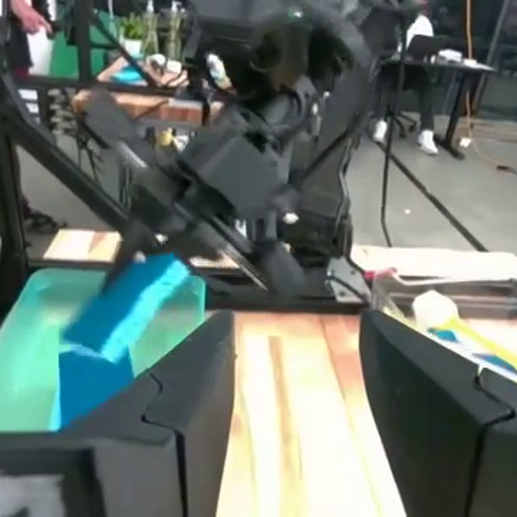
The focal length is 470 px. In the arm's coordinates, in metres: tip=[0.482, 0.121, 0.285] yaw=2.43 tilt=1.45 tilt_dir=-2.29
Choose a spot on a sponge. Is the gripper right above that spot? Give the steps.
Sponge: pixel (134, 316)
Going straight down, the gripper lands: below the picture
Error right in the picture ≈ -0.084 m
Error up in the picture ≈ 0.147 m
Picture right, in the arm's axes = (cos(yaw), sin(yaw)) = (cos(2.43), sin(2.43)) = (-0.757, 0.653)
Picture up, in the arm's axes = (-sin(yaw), cos(yaw)) = (-0.653, -0.757)
Move = error right × picture right + error up × picture up = -0.084 × (-0.757, 0.653) + 0.147 × (-0.653, -0.757) = (-0.032, -0.166) m
Goal = tip + move = (0.482, 0.121) + (-0.032, -0.166) = (0.450, -0.045) m
Distance to move = √((-0.032)² + (-0.166)²) = 0.169 m
Lined up (within 0.02 m)? 0.169 ≥ 0.02, so no
